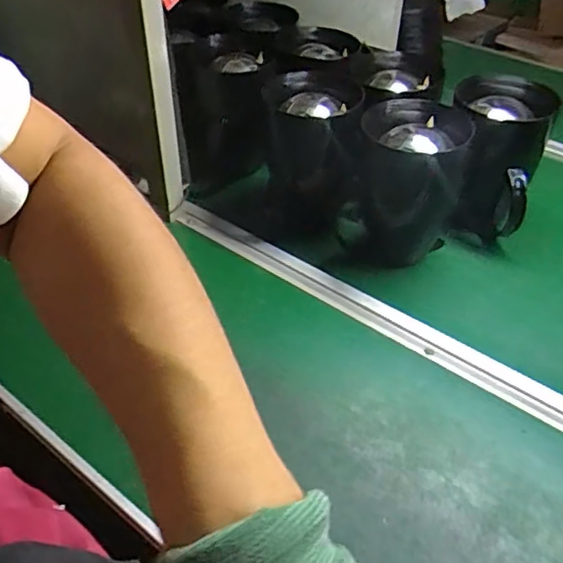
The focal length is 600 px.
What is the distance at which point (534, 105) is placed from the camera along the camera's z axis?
768 millimetres

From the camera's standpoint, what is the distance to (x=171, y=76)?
2.458 feet

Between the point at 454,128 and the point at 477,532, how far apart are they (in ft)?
1.48

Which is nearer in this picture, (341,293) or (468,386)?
(468,386)

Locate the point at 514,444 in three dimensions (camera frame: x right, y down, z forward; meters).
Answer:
(0.233, 0.163, 0.596)

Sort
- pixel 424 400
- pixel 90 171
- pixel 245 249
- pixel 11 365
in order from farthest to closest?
1. pixel 245 249
2. pixel 11 365
3. pixel 424 400
4. pixel 90 171

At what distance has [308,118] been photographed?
2.487 feet

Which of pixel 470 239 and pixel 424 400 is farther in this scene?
pixel 470 239

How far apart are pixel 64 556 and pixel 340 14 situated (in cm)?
103.3

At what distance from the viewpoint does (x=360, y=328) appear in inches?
28.00

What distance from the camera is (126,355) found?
0.23m

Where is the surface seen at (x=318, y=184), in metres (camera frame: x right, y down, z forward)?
(0.050, -0.131, 0.804)

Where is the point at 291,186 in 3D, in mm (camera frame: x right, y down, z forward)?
(14, -133, 836)

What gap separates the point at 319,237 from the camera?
81.4cm

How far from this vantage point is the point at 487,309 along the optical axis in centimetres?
77.3

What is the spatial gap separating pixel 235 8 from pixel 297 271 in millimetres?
520

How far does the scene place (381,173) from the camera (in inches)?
28.97

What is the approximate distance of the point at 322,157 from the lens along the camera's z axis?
2.551ft

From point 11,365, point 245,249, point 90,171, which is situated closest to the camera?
point 90,171

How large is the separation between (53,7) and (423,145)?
1.769ft

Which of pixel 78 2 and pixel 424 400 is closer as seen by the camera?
pixel 424 400

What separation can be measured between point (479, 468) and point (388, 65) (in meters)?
0.57

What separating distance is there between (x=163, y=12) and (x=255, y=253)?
12.44 inches
